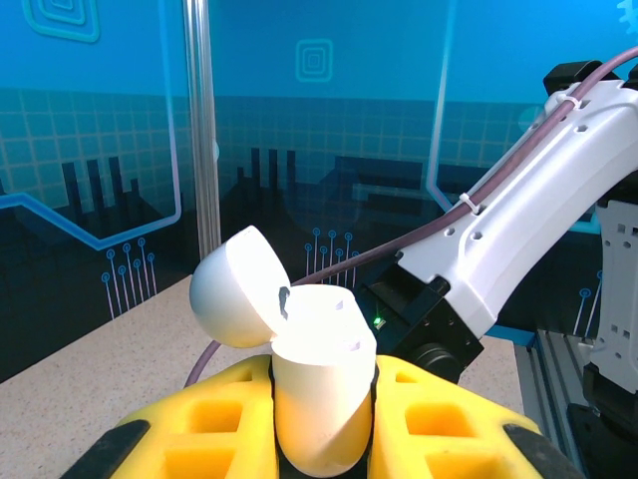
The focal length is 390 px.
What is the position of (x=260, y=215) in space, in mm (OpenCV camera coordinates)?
(-133, -54, 889)

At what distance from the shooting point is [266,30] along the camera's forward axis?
0.760 metres

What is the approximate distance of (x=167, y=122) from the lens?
2.592 feet

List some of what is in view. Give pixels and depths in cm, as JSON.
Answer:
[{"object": "open charging case", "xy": [317, 334], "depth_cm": 7.7}]

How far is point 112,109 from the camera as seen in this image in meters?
0.667

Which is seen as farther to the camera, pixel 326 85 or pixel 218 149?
pixel 218 149

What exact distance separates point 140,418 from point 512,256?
0.224 meters

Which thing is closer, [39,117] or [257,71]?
[39,117]

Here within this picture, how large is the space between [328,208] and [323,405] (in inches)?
29.72

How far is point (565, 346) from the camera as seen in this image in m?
0.673

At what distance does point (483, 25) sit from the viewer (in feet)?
2.059

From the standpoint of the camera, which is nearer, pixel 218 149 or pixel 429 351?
pixel 429 351

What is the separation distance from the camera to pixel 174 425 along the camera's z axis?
0.067m

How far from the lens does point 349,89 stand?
0.735 m

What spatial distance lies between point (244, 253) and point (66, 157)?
2.153 feet

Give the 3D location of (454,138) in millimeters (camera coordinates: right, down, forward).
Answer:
(242, -180, 693)

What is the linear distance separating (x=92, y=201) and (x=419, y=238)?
0.606m

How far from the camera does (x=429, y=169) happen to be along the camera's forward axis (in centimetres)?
72.4
